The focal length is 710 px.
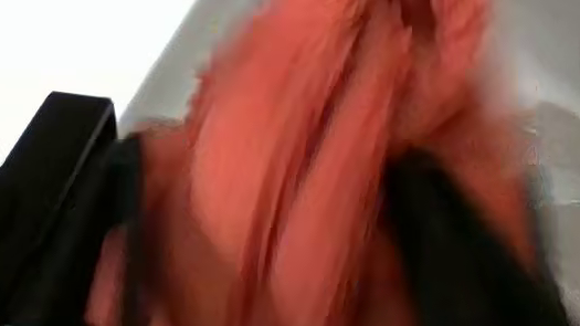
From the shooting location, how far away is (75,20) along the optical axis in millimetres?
456

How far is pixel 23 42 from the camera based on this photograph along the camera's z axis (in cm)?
47.3

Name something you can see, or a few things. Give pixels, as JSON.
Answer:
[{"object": "towel", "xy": [306, 150]}]

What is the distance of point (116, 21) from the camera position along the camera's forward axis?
441 millimetres

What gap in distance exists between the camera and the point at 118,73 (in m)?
0.432

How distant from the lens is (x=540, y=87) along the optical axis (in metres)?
0.362

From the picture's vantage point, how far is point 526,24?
0.337 meters
